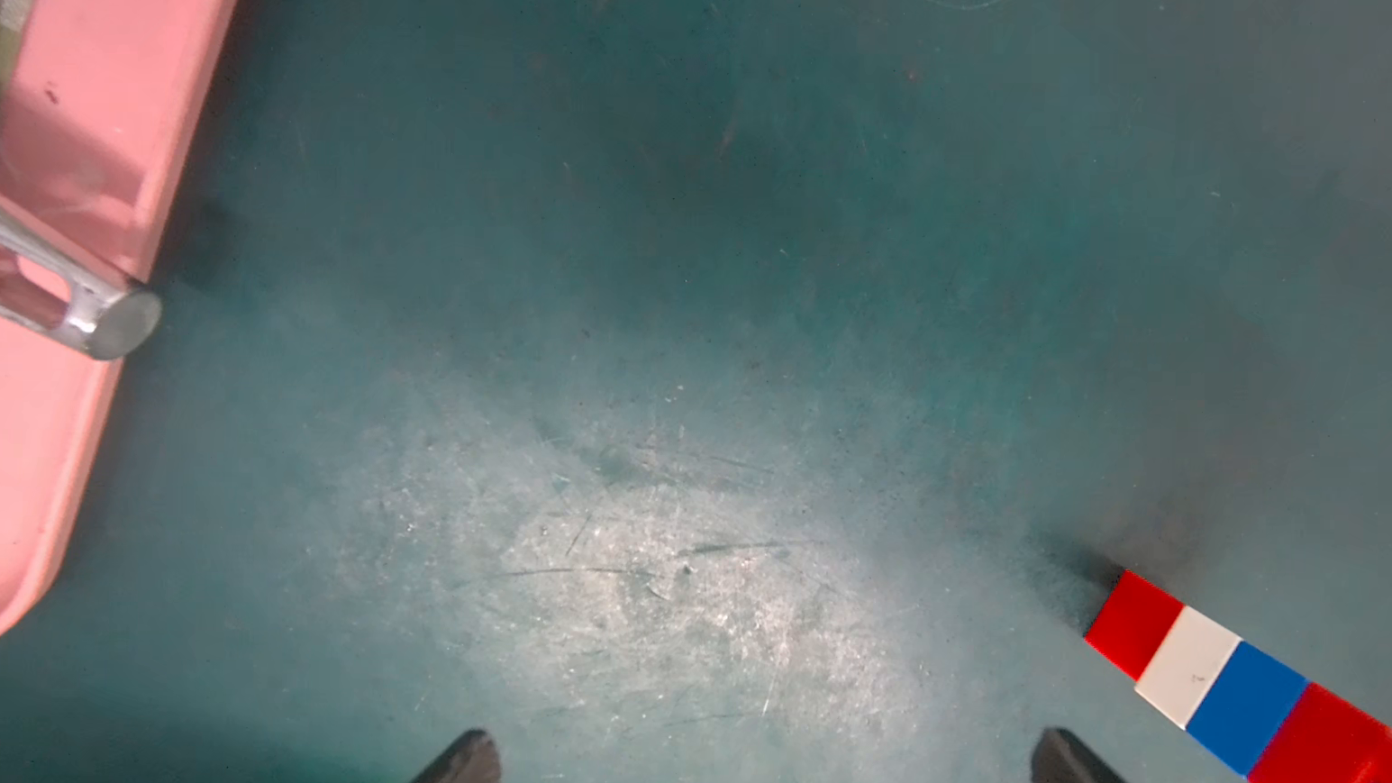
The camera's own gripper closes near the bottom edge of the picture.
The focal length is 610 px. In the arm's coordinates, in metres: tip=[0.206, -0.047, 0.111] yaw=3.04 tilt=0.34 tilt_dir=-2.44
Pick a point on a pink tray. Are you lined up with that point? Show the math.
Pink tray: at (50, 435)
Spot straight below the gripper: (689, 532)
Offset right in the picture ≈ -0.149 m
Offset up in the picture ≈ 0.041 m
Picture right, in the arm's axes = (cos(yaw), sin(yaw)) = (cos(3.04), sin(3.04)) = (-0.995, 0.101)
Picture up, in the arm's axes = (-sin(yaw), cos(yaw)) = (-0.101, -0.995)
Move = offset right · picture right + offset up · picture up = -0.149 · (-0.995, 0.101) + 0.041 · (-0.101, -0.995) = (0.144, -0.056) m
Target = tip + move = (0.206, -0.047) + (0.144, -0.056) = (0.350, -0.103) m
Length of the move = √(0.144² + (-0.056)²) = 0.155 m
Lined up (within 0.02 m)? 0.155 ≥ 0.02, so no
